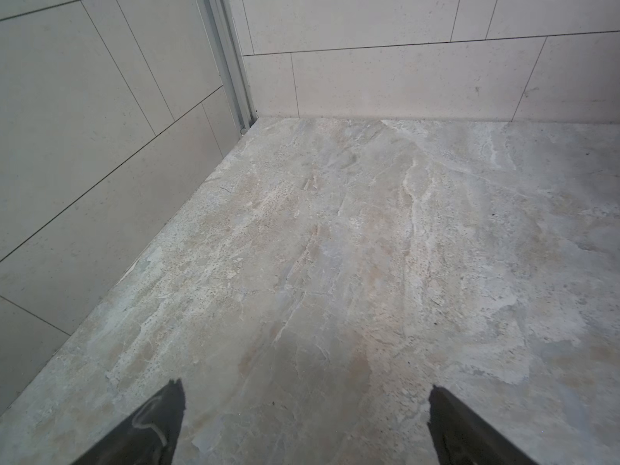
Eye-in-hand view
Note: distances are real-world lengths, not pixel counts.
Measured point to point, pixel <77, 423> and pixel <52, 295> are 5.2 in apart.
The z-distance from the camera to pixel <229, 367> is 6.8 in.
From where the picture was taken, pixel <77, 423> is about 6.3 in away.
The range from the camera to pixel <458, 196> is 9.9 in.
In camera coordinates, pixel <279, 186> has a depth of 11.9 in.
The picture puts pixel <206, 294> at a depth of 8.5 in.
The range from the camera to pixel <52, 295> is 9.3 in.
